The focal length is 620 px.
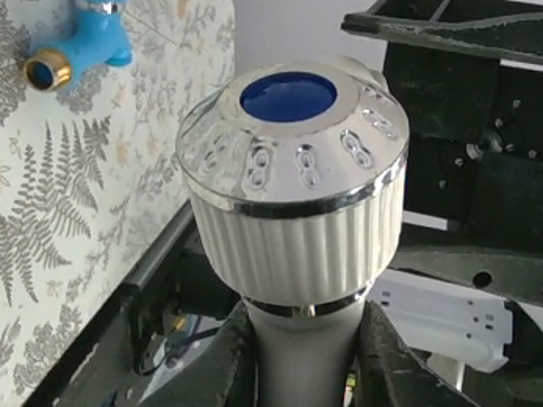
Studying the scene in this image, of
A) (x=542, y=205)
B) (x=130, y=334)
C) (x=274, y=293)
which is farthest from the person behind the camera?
(x=130, y=334)

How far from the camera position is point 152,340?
1.866 feet

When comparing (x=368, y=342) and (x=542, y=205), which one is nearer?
(x=368, y=342)

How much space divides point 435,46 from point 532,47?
4.6 centimetres

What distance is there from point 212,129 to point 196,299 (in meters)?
0.53

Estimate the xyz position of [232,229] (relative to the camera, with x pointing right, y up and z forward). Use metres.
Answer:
(-0.006, -0.004, 0.093)

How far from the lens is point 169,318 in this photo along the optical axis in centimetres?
60.3

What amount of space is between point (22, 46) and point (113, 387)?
0.29m

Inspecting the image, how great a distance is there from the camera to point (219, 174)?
0.297 feet

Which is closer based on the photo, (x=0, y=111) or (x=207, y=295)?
(x=0, y=111)

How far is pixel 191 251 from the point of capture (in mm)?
634

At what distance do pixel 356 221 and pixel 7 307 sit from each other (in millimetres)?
324

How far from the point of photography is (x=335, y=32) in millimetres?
778

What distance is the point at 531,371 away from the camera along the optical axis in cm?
54.0

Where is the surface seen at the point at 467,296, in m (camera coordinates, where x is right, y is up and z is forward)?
(0.193, -0.092, 0.587)

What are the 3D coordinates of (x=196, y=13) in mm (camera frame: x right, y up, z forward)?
(-72, 184, 609)

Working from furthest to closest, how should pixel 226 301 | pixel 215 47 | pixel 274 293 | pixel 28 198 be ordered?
pixel 215 47
pixel 226 301
pixel 28 198
pixel 274 293

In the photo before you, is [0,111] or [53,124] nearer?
[0,111]

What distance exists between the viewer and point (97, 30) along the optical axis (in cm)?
38.5

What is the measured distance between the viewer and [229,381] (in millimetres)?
96

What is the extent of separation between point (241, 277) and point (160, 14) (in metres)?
0.47

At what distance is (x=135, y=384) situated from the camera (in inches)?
22.06

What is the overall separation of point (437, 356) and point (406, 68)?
38.5cm
